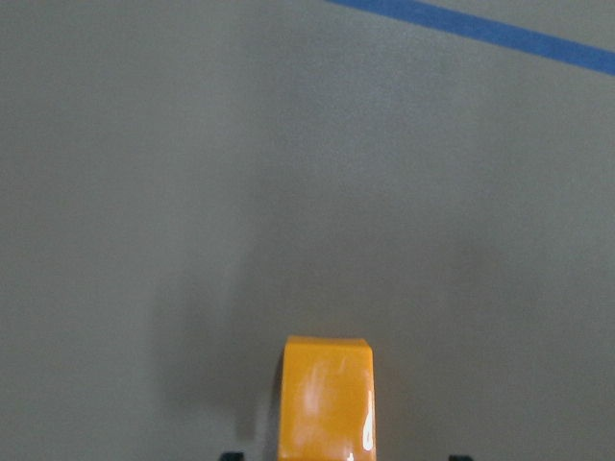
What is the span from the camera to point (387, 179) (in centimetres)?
18.3

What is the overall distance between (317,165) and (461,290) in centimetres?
7.7

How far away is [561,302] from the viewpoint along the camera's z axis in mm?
179

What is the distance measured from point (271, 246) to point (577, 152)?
133 millimetres

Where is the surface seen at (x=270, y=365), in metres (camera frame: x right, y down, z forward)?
(-0.015, 0.054, 0.177)

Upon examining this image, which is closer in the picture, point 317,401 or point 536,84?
point 317,401

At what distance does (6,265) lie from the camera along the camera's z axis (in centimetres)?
18.0

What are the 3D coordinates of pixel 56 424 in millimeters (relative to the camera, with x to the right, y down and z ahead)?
(-100, 78, 175)

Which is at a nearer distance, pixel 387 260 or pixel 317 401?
pixel 317 401

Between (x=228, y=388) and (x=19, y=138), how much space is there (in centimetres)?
13.4

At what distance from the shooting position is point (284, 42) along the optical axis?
0.617ft

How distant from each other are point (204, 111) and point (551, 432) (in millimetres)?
190

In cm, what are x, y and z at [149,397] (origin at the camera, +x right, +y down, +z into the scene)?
(-6.3, 6.7, 17.6)

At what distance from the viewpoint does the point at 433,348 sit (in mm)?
178

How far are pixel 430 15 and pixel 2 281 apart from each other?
0.209m

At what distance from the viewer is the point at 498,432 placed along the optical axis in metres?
0.175

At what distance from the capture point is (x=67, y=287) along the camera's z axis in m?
0.179

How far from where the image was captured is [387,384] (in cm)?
17.6

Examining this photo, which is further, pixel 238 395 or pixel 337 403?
pixel 238 395

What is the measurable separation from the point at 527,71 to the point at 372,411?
151 mm

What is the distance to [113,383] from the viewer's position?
0.176 meters
